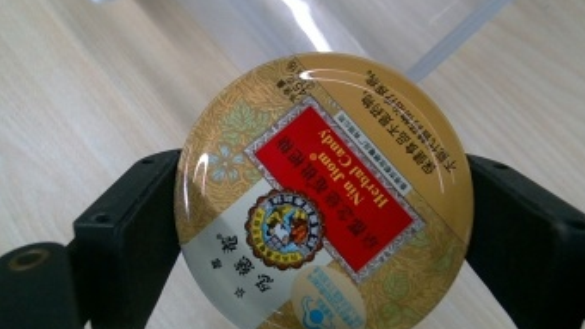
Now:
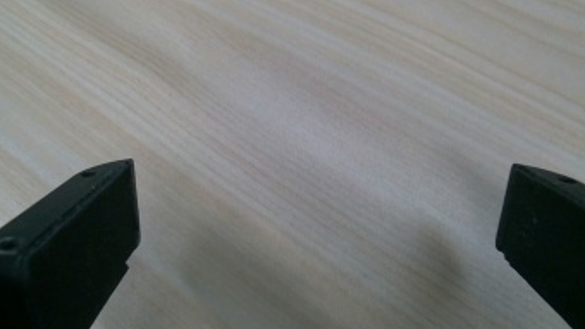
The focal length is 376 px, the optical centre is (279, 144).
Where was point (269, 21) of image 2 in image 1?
hidden
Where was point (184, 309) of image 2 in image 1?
out of view
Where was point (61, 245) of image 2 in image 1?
on the gripper
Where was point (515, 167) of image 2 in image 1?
on the gripper
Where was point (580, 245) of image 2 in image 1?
on the gripper
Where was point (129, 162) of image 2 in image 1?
on the gripper
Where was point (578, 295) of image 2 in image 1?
on the gripper
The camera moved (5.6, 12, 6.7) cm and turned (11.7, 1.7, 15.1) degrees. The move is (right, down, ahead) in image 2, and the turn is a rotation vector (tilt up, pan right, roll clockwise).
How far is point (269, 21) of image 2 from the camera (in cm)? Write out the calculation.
In image 1: hidden, so can't triangulate
Estimated depth ≈ 14.0 cm
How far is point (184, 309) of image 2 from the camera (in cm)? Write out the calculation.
In image 1: out of view, so can't triangulate
Estimated depth ≈ 10.3 cm
